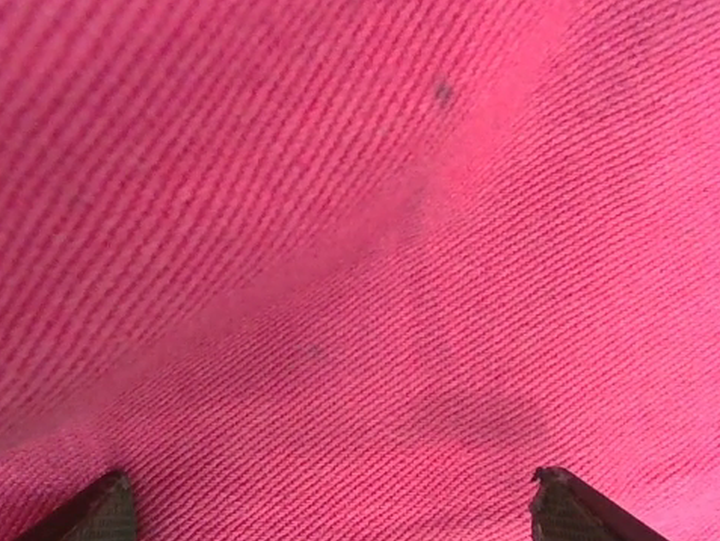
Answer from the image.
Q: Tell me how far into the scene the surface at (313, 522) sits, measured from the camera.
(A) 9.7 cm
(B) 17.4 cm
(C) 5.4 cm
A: (A)
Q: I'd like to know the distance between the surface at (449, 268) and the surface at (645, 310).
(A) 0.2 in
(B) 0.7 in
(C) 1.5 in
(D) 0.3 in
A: (C)
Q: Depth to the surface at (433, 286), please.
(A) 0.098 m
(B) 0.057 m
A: (A)
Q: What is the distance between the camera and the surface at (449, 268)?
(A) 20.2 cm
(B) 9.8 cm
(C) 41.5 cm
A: (B)
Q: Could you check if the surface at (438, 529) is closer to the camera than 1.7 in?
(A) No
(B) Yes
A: (A)
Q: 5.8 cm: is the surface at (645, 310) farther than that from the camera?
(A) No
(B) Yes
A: (B)
